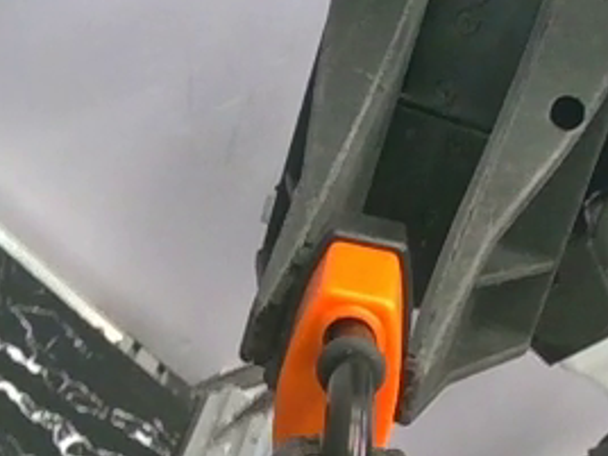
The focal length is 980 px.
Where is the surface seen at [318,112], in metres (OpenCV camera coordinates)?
(0.004, -0.025, 0.224)

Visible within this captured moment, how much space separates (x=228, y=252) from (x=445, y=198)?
1.915 ft

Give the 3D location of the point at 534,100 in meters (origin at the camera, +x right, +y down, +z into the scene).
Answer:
(0.052, -0.028, 0.222)

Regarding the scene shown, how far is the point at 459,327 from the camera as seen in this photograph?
0.220 m

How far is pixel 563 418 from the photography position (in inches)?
33.64

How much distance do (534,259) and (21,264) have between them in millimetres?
630

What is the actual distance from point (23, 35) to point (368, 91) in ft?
1.944

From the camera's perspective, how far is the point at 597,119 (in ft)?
0.759

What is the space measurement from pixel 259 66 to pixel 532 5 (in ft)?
1.667

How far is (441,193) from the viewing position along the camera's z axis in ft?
0.834

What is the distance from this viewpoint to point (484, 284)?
21.7cm

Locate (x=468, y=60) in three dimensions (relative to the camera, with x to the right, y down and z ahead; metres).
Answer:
(0.042, -0.041, 0.250)

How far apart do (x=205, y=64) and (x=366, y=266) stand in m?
0.588

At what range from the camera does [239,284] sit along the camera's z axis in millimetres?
843

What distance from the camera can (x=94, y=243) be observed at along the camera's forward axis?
2.760ft

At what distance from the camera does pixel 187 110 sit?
769 millimetres

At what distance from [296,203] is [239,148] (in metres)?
0.572

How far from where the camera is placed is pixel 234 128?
0.771m
